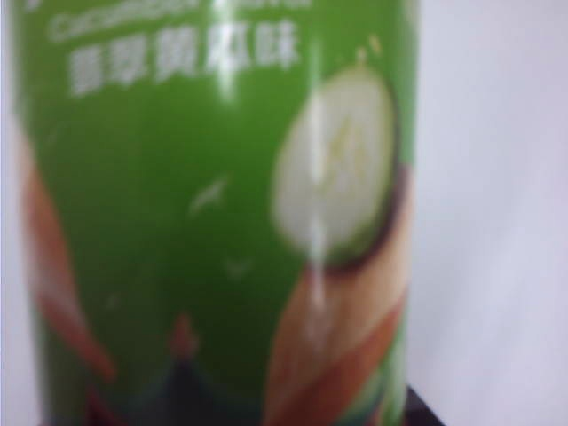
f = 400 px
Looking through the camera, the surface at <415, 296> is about 142 mm away.
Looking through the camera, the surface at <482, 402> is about 153 mm away.
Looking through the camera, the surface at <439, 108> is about 129 mm away.
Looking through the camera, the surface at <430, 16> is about 123 mm away.
